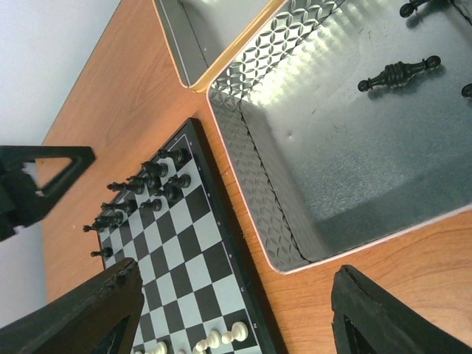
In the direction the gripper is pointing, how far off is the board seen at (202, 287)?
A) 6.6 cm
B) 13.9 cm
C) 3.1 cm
B)
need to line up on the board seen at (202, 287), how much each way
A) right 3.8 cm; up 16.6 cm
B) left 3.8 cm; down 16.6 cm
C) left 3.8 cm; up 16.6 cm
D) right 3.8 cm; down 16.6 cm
B)
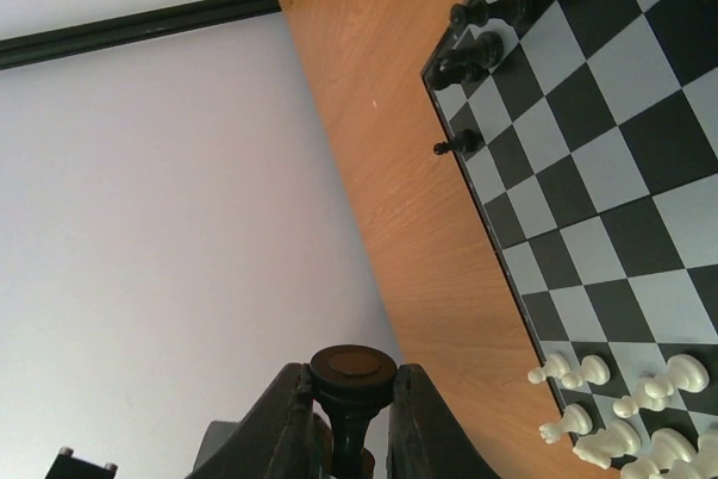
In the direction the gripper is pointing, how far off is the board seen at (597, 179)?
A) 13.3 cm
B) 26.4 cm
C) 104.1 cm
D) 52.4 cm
A)
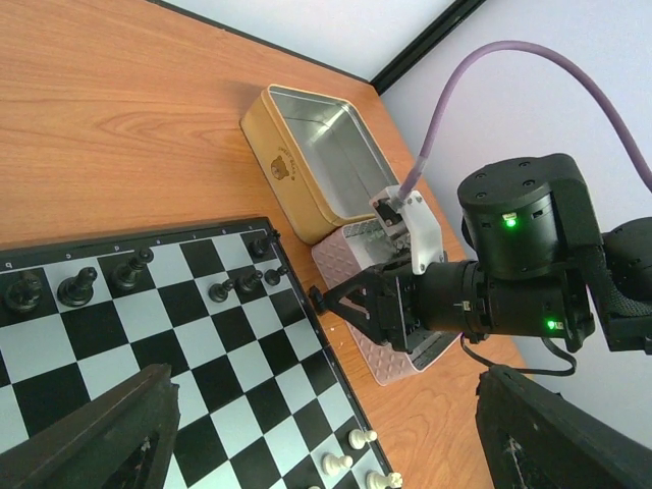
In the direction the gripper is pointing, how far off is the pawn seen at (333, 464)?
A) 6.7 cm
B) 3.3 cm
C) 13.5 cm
C)
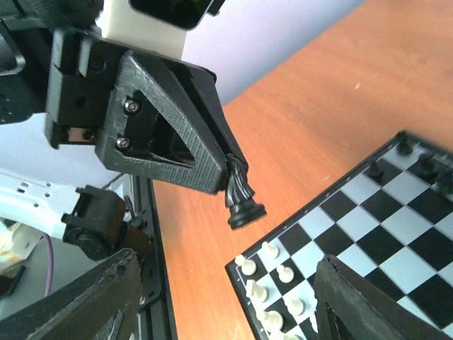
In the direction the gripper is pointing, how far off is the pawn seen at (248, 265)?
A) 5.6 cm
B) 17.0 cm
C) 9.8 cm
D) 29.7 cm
B)
